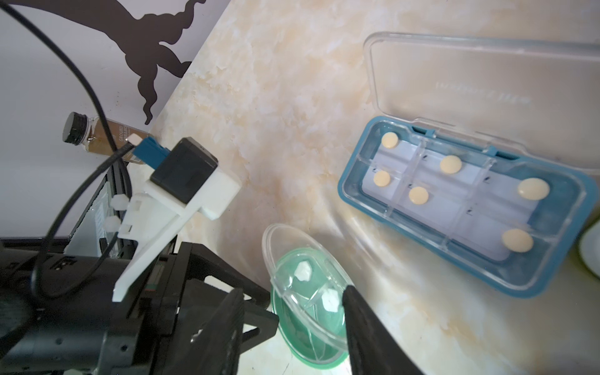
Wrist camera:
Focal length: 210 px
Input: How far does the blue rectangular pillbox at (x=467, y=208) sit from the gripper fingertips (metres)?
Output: approx. 0.118 m
